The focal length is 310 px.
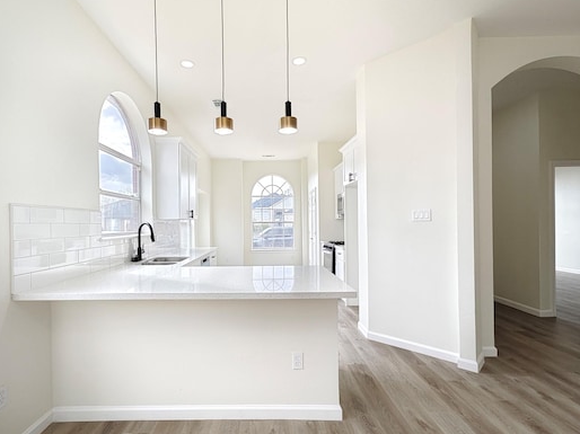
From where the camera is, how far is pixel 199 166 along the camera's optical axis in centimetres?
631

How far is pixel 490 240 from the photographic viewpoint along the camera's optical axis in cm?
297

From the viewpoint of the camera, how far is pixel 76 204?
218cm

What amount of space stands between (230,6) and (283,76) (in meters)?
1.22

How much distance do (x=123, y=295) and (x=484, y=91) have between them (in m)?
3.35

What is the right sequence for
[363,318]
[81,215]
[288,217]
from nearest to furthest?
[81,215], [363,318], [288,217]

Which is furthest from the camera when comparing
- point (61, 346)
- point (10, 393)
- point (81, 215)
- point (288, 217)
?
point (288, 217)

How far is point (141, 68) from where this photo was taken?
3.21 m

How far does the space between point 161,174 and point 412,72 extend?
9.63 feet

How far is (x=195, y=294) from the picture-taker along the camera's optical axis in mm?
1560

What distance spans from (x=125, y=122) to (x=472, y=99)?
3380mm

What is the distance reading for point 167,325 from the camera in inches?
75.3

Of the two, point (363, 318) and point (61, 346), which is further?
point (363, 318)

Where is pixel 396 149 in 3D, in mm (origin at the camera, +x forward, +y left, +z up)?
(3261, -1047, 668)

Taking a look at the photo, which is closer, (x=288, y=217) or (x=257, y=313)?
(x=257, y=313)

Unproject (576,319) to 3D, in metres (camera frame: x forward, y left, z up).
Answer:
(4.15, -3.49, -1.27)

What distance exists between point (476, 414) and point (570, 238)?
7.65m

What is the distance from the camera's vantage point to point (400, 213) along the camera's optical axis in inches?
127

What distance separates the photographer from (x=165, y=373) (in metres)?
1.91

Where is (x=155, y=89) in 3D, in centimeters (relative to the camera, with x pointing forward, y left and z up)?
(377, 166, 155)

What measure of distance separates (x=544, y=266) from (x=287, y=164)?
5.51 m

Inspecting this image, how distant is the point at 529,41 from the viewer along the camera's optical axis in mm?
3116
